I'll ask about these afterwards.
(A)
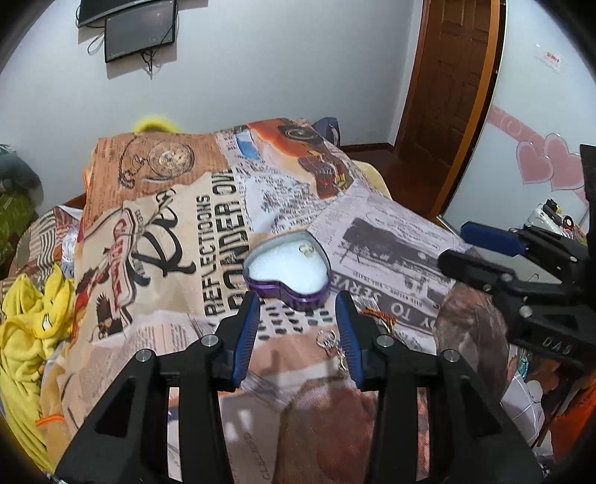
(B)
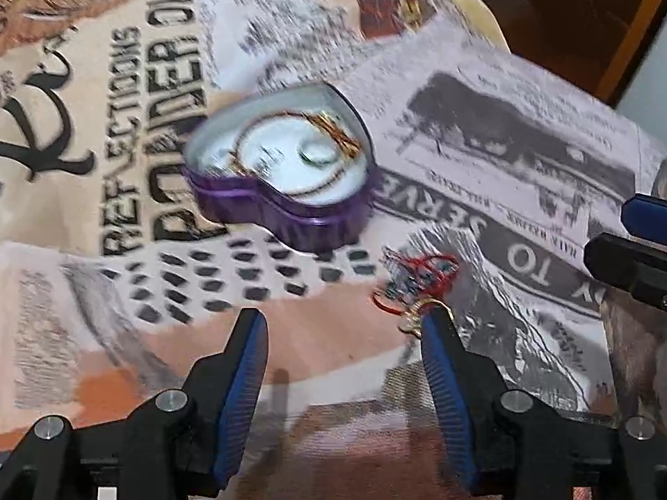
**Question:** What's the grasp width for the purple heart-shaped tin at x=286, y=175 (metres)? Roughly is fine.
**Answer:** About 0.09 m

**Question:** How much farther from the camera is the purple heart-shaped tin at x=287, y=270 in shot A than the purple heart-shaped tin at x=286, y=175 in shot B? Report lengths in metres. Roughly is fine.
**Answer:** 0.05 m

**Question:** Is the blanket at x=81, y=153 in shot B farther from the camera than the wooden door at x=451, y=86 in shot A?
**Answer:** Nope

